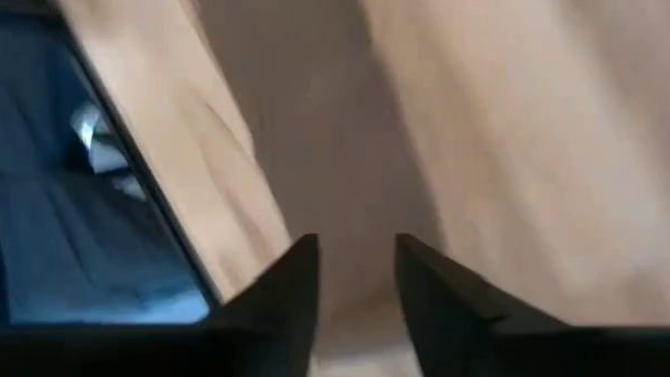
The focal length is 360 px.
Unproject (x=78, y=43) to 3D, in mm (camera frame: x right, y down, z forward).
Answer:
(-192, -109, 260)

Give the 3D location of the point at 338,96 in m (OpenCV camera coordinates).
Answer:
(0.002, -0.053, 0.206)

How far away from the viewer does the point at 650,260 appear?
0.177 meters

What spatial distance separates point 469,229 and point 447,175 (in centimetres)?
3.4

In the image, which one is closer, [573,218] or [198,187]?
[573,218]

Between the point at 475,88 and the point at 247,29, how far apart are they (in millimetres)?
136

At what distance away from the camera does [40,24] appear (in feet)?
0.834

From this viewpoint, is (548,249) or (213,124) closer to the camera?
(548,249)

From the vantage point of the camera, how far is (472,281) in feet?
0.236

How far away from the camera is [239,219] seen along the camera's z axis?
0.255 metres

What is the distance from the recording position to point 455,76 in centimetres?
18.2

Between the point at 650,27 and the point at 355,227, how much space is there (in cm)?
17.0

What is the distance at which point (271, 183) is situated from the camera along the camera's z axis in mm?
238

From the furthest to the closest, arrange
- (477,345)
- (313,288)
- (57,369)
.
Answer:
(313,288), (477,345), (57,369)

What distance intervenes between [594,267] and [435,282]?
0.511 ft

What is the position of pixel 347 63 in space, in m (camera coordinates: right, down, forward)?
(0.007, -0.070, 0.198)

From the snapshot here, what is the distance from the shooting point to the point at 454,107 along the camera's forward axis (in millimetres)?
187

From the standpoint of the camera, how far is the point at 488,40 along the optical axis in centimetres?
17.3

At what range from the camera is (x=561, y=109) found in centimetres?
17.1

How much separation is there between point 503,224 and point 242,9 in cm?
19.4

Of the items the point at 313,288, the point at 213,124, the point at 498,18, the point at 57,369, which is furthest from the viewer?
the point at 213,124

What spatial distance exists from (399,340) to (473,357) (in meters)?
0.186

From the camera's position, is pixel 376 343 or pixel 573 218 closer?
pixel 573 218
